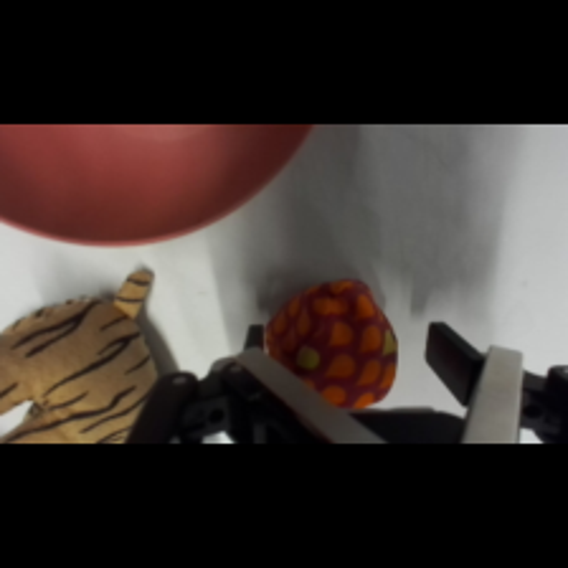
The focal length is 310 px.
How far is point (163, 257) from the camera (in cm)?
16.9
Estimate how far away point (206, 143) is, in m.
0.142
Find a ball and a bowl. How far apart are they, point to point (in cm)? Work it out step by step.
Ball: at (333, 343), depth ≈ 12.9 cm
Bowl: at (140, 178), depth ≈ 13.4 cm
Difference in the image plane ≈ 11.0 cm
Depth difference = 13.4 − 12.9 = 0.5 cm
Total distance = √(difference in the image plane² + depth difference²) = √(11.0² + 0.5²) = 11.0 cm
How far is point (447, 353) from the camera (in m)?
0.126
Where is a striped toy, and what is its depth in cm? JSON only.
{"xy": [69, 361], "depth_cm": 13.6}
